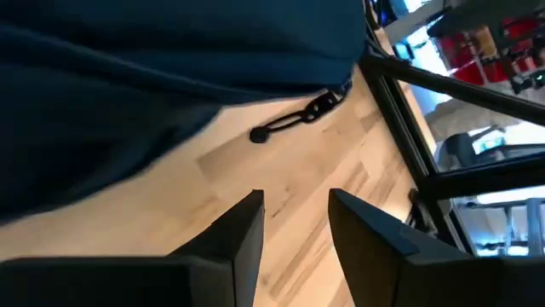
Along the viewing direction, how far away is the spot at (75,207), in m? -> 0.146
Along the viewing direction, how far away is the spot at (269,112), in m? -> 0.268
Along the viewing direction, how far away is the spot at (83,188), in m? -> 0.145
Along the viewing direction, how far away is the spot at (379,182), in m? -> 0.381
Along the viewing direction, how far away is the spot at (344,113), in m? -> 0.365
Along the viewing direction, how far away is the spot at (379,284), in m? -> 0.067
